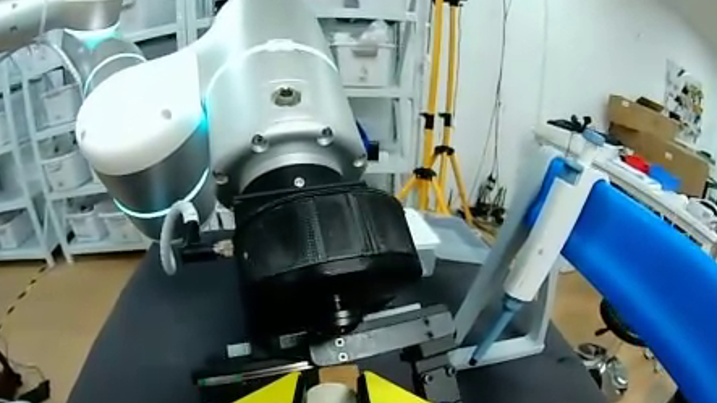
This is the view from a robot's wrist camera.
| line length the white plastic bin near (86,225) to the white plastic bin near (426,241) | 2.252 meters |
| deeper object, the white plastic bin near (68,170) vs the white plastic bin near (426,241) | the white plastic bin near (68,170) |
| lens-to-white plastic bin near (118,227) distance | 1.829 meters |
